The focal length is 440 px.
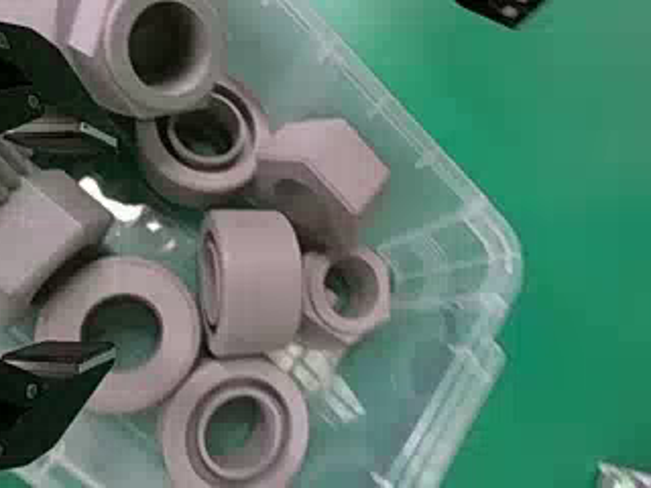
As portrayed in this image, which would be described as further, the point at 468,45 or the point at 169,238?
the point at 468,45

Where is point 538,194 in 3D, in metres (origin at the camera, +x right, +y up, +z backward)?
(0.254, 0.060, -0.538)

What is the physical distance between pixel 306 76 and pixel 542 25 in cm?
48.2

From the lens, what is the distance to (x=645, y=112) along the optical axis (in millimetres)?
666

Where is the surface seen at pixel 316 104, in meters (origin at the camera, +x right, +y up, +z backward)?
(-0.007, 0.099, -0.312)

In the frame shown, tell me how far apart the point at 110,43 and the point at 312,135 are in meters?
0.129

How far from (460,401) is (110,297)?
8.95 inches

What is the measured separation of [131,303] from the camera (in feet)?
1.033

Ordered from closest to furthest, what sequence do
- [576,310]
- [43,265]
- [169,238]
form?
[43,265] → [169,238] → [576,310]

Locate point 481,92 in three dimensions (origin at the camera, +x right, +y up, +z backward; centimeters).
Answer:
(18.7, 18.4, -54.1)

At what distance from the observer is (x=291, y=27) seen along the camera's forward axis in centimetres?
27.7

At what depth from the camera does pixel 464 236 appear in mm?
319

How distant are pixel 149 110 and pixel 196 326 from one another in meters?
0.137

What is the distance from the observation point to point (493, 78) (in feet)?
1.821

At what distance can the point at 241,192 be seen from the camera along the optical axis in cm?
34.1

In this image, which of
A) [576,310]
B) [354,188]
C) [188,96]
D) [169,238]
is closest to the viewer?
[188,96]

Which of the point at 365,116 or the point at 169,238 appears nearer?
the point at 365,116

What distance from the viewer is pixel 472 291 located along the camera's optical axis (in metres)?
0.308

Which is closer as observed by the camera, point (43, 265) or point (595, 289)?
point (43, 265)

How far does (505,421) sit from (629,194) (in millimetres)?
372

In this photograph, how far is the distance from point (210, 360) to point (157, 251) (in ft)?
0.330

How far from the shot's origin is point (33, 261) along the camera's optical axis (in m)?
0.222

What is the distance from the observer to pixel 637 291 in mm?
569
